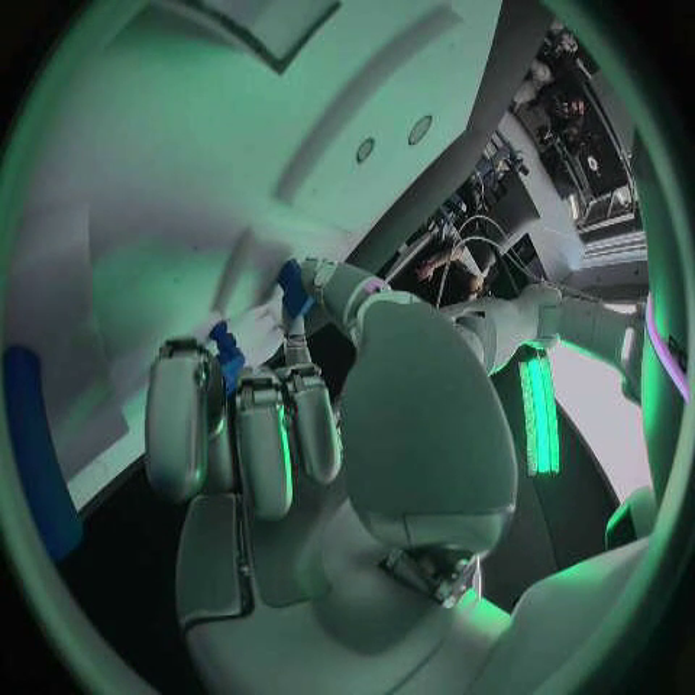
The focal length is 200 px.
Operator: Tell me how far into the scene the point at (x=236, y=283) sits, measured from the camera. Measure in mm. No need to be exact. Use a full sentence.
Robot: The estimated depth of the point at (x=236, y=283) from the camera is 96 millimetres.
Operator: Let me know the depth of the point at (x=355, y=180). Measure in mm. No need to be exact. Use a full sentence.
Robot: Looking through the camera, the point at (x=355, y=180) is about 101 millimetres away.
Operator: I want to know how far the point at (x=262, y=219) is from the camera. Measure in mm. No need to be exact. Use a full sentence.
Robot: From where the picture was taken, the point at (x=262, y=219) is about 79 millimetres away.
